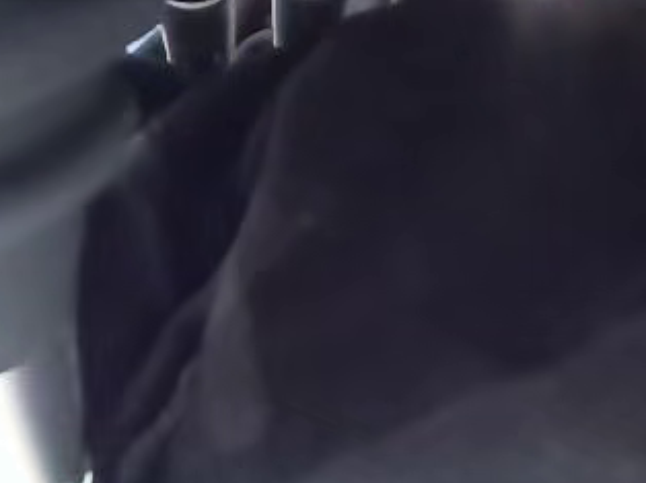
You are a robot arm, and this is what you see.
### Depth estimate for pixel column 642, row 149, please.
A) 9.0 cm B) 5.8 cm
A

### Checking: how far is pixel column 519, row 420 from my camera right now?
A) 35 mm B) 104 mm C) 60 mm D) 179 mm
B

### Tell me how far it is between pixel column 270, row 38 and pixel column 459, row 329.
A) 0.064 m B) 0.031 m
A

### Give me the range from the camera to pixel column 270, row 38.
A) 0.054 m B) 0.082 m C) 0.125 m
C

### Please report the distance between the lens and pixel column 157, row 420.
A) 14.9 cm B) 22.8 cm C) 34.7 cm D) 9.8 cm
D

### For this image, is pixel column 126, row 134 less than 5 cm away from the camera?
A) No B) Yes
A

